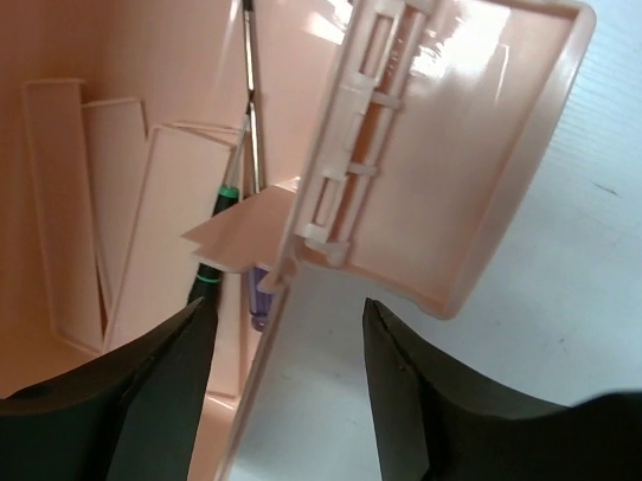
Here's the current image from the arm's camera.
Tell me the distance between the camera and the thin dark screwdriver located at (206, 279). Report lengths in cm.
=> 25.2 centimetres
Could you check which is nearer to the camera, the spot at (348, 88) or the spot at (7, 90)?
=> the spot at (348, 88)
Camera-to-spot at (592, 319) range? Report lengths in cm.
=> 22.8 centimetres
